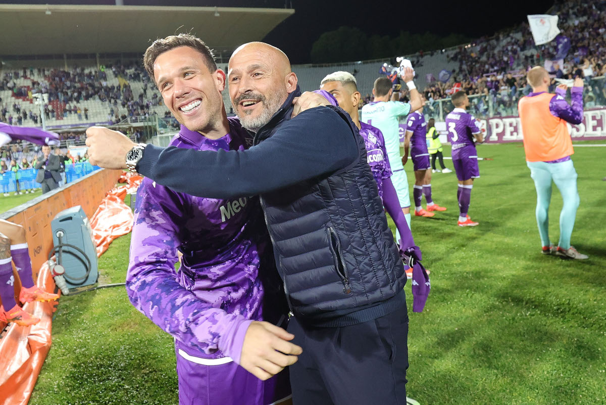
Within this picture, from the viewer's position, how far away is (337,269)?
5.01ft

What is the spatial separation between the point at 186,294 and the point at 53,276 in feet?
18.3

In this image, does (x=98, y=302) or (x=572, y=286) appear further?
(x=98, y=302)

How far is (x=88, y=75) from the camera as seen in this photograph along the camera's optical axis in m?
42.3

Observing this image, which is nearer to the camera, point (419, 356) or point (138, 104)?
point (419, 356)

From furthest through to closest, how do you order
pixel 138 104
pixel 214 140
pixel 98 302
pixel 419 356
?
pixel 138 104 → pixel 98 302 → pixel 419 356 → pixel 214 140

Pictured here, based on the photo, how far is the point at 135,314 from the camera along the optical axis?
527 cm

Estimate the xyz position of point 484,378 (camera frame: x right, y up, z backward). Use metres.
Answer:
(1.37, -1.33, -3.41)

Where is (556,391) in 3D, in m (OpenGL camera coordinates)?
(1.78, -1.33, -3.18)

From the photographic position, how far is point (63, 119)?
38281mm

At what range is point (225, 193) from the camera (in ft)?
4.22

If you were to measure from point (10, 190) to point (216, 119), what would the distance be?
80.0ft

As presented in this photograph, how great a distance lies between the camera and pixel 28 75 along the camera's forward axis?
41.0 meters

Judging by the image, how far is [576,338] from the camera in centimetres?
387

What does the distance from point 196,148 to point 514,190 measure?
1035 centimetres

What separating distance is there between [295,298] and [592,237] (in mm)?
6554

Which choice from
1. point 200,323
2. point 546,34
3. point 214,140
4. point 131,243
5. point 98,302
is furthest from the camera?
point 546,34

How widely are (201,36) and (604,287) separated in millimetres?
41631

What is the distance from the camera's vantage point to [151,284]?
141 cm

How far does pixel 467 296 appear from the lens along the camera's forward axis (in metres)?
4.94

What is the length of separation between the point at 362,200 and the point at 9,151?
111ft

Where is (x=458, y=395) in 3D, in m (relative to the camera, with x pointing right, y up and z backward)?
(1.11, -1.38, -3.25)

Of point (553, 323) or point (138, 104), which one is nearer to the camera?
point (553, 323)
